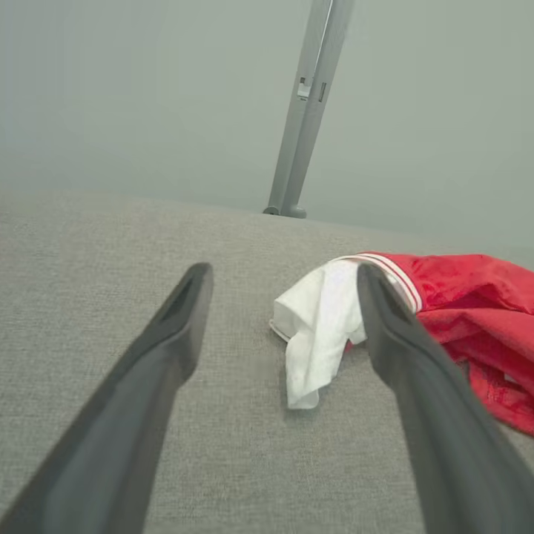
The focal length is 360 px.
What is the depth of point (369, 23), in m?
0.642
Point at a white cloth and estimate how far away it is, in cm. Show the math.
Position in the image: (318, 317)
Edge pixels: (284, 293), (346, 343)
Size in pixels = √((346 − 284)² + (343 − 293)²) = 80 px
Physical size ≈ 5.4 cm
Depth = focal length × physical size ÷ size in pixels = 360 × 5.4 ÷ 80 = 24.3 cm
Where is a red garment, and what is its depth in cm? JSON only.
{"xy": [512, 325], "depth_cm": 25.3}
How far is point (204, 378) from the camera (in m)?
0.235
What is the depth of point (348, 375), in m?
0.260
